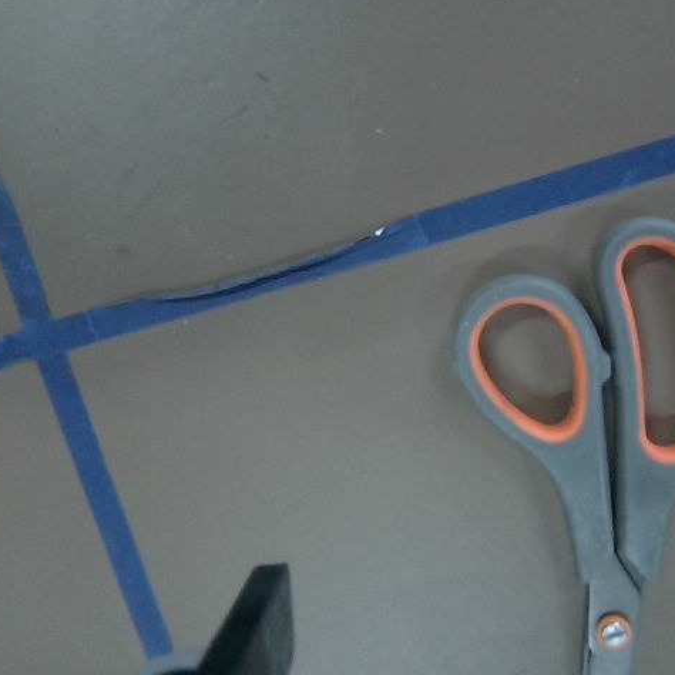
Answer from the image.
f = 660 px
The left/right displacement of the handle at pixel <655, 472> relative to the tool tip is 5.1 centimetres right.
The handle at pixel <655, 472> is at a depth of 19.4 centimetres.
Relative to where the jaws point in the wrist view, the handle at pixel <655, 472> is 1.4 centimetres up.
